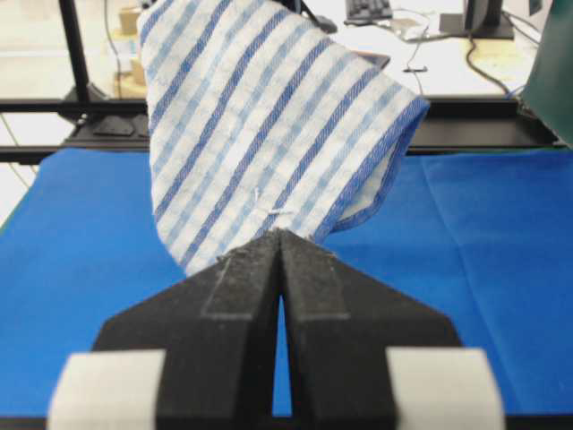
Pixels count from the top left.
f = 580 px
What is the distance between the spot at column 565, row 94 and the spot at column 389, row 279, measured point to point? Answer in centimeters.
43.6 centimeters
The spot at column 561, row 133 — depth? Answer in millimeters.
812 millimeters
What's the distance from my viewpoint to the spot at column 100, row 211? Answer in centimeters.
66.5 centimeters
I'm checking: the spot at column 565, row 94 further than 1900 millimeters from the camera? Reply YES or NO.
NO
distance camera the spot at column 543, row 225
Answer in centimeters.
63.9 centimeters
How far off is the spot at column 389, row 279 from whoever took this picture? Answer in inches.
22.3 inches
